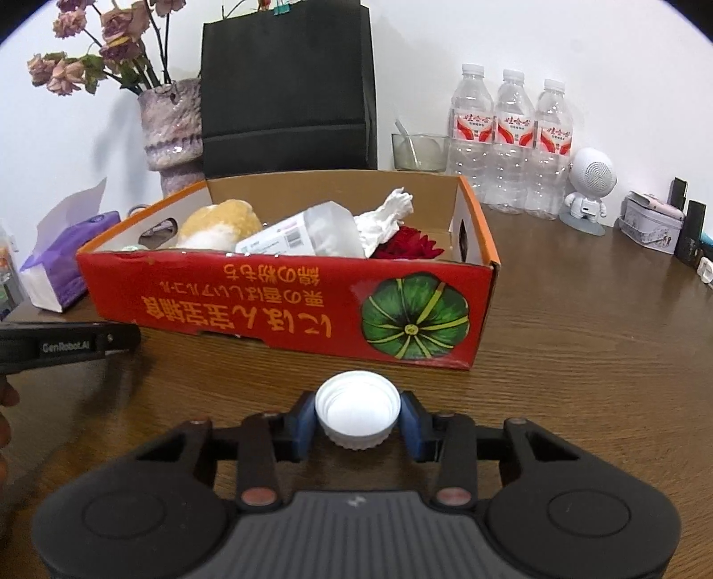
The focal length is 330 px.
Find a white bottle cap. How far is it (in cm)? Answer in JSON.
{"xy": [357, 412], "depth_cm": 13.5}
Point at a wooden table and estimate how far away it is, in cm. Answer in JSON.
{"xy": [579, 356], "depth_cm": 19.8}
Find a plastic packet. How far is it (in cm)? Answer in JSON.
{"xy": [303, 235], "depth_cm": 20.2}
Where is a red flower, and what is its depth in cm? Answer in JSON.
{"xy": [408, 249], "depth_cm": 26.0}
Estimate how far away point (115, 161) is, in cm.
57.3
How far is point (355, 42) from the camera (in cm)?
30.0
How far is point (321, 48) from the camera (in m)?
0.32
